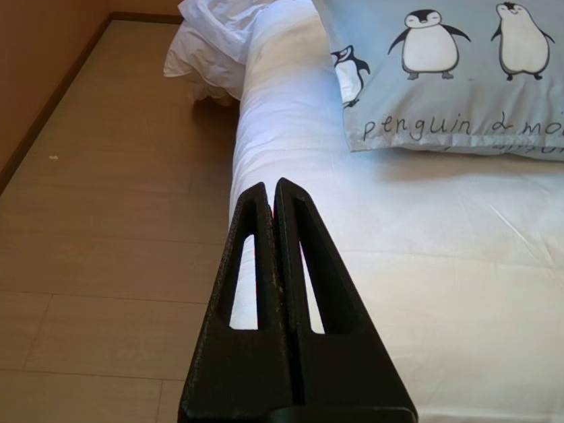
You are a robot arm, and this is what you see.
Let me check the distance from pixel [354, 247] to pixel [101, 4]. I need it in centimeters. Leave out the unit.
217.5
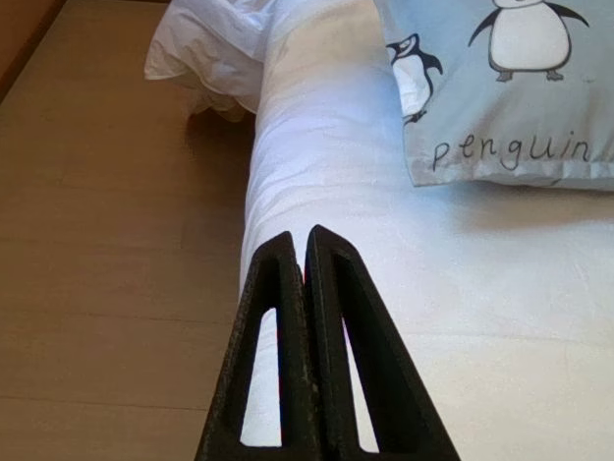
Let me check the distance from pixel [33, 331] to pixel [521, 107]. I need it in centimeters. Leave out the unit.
95.4
